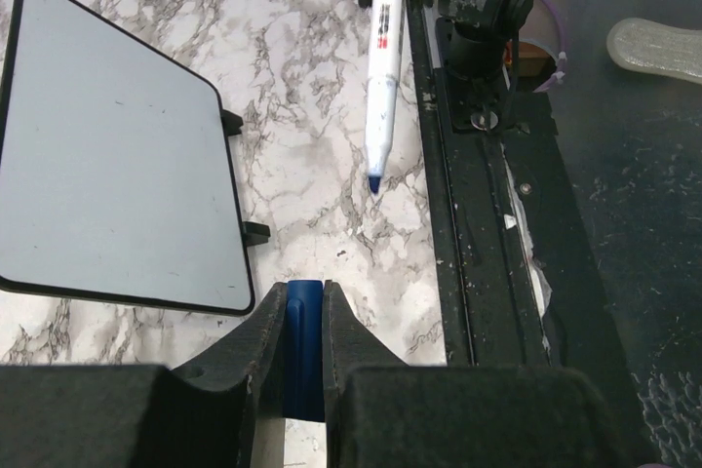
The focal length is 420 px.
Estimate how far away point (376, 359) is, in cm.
8.1
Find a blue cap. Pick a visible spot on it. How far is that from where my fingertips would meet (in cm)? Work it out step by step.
Where the fingertips would meet: pixel (307, 292), depth ≈ 14.9 cm
Blue cap: pixel (303, 340), depth ≈ 12.1 cm
Ahead = object depth - fingertip depth = 12.1 - 14.9 = -2.8 cm
Right of the fingertips ≈ 0.0 cm
Down from the fingertips ≈ 1.0 cm
Distance = √(ahead² + right² + down²) = √((-2.8)² + 0.0² + 1.0²) = 3.0 cm
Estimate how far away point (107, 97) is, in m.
0.366
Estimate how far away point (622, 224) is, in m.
0.409
